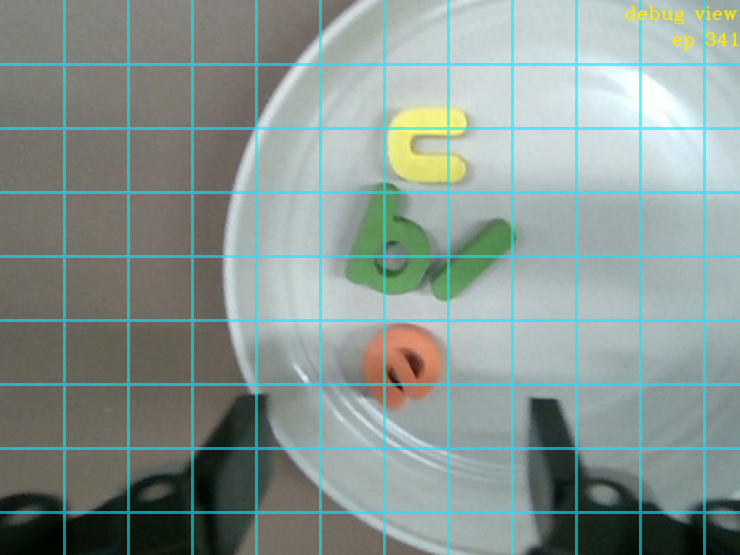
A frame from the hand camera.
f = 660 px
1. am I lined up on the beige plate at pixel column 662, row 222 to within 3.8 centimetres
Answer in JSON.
{"answer": false}
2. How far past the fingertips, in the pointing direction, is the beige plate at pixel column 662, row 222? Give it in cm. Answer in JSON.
{"answer_cm": 6.1}
